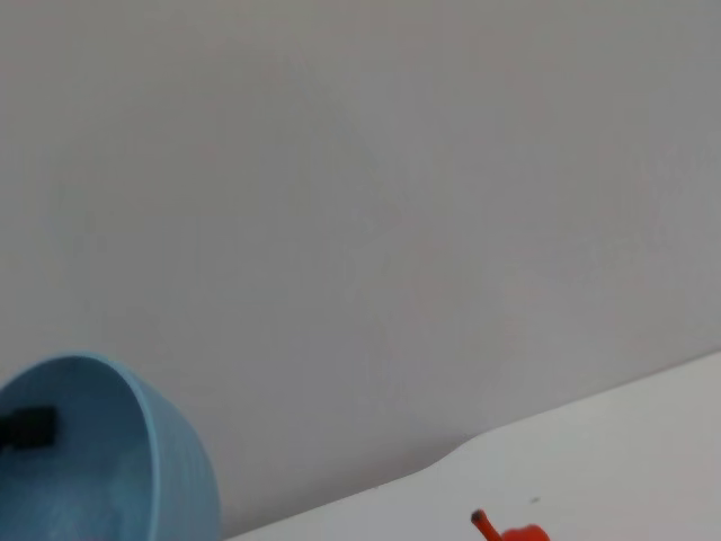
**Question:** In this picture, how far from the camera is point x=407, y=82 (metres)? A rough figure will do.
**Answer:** Around 0.43 m

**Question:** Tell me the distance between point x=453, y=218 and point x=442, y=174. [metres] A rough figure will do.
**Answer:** Around 0.03 m

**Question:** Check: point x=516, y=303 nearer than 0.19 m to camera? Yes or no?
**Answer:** No

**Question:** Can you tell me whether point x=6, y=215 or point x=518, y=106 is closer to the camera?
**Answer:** Point x=518, y=106

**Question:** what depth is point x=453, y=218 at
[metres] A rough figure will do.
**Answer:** Around 0.46 m

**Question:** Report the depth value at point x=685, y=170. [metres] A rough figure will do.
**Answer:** Around 0.43 m

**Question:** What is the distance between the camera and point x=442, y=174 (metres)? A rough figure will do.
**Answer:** Around 0.45 m

